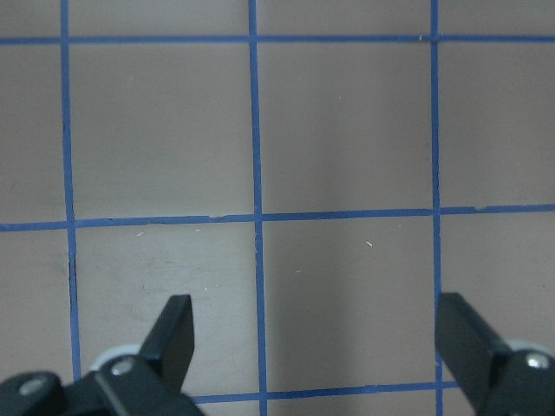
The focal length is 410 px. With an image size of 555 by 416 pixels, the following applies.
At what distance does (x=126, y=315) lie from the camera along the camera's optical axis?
0.526 metres

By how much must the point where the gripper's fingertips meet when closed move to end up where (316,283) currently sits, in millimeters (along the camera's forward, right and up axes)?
(382, 32, -64)

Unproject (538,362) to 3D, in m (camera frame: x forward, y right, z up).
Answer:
(0.095, 0.060, -0.037)

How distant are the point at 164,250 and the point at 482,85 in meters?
0.480

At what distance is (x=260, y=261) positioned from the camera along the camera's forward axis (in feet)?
1.757

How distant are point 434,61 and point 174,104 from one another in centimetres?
34.9

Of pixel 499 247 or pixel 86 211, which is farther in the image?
pixel 499 247

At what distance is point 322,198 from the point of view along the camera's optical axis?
1.767ft

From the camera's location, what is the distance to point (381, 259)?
54.6 centimetres

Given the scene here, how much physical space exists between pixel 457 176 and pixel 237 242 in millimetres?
310

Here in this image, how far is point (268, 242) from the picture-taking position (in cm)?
53.5

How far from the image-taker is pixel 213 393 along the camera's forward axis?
536mm

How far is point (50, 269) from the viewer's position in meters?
0.518

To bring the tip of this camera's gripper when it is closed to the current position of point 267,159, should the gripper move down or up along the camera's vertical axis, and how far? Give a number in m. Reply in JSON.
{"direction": "up", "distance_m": 0.100}

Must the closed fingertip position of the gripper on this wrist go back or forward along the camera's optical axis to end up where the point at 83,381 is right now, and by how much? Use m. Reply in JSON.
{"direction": "back", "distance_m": 0.058}

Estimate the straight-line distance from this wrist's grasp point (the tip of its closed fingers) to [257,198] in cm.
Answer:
38.0

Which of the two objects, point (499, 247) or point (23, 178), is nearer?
point (23, 178)

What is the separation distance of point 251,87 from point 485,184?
342mm

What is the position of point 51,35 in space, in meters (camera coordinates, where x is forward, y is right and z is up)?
(0.510, -0.294, 0.217)

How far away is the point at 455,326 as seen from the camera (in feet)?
0.414

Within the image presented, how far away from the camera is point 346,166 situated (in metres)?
0.540

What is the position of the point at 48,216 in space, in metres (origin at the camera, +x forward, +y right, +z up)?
(0.516, -0.301, -0.012)

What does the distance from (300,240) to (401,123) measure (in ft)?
0.680

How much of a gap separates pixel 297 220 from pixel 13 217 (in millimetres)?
361
